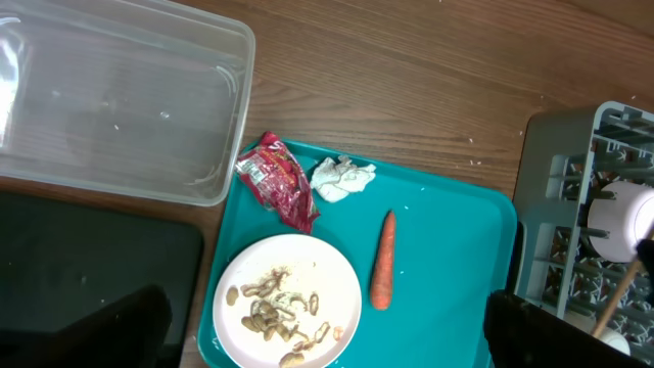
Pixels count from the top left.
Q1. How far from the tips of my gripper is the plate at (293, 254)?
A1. 33.9cm.

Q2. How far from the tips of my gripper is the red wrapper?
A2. 32.3cm.

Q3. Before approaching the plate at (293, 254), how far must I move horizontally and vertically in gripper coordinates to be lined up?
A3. 4.4cm left, then 19.5cm down.

